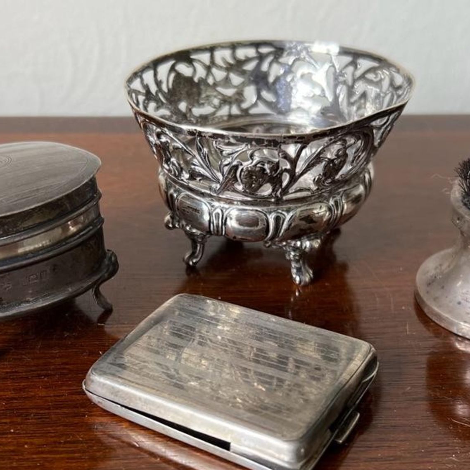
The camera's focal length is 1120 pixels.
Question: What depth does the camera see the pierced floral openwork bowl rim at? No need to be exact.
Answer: Approximately 11 inches

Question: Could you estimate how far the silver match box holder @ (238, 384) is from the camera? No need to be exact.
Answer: Approximately 10 inches

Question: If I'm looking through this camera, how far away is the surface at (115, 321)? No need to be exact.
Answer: Approximately 11 inches

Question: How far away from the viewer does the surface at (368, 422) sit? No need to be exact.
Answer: Approximately 10 inches

